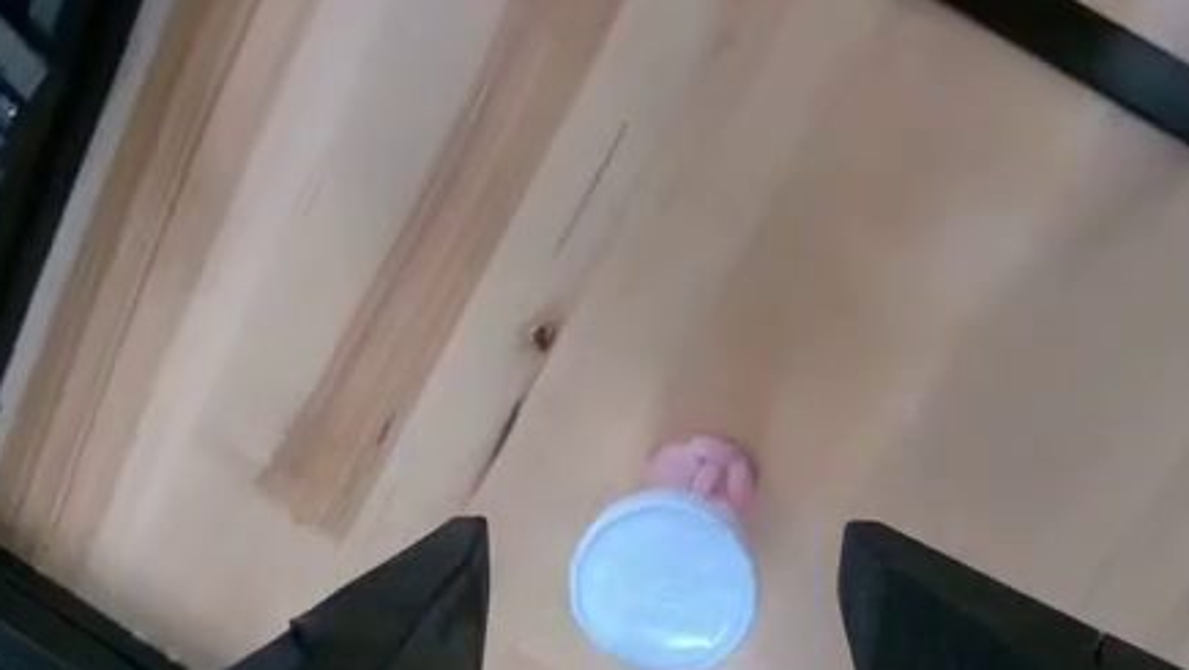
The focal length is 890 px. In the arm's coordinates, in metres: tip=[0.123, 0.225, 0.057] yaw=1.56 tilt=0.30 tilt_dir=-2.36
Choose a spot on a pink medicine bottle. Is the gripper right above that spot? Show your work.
Pink medicine bottle: at (662, 575)
Where the gripper would land: (694, 537)
Error right in the picture ≈ -0.004 m
Error up in the picture ≈ -0.006 m
Picture right, in the arm's axes = (cos(yaw), sin(yaw)) = (cos(1.56), sin(1.56)) = (0.011, 1.000)
Picture up, in the arm's axes = (-sin(yaw), cos(yaw)) = (-1.000, 0.011)
Move = error right × picture right + error up × picture up = -0.004 × (0.011, 1.000) + (-0.006) × (-1.000, 0.011) = (0.006, -0.004) m
Goal = tip + move = (0.123, 0.225) + (0.006, -0.004) = (0.129, 0.221) m
Distance to move = √(0.006² + (-0.004)²) = 0.007 m
Lined up (within 0.02 m)? 0.007 < 0.02, so yes
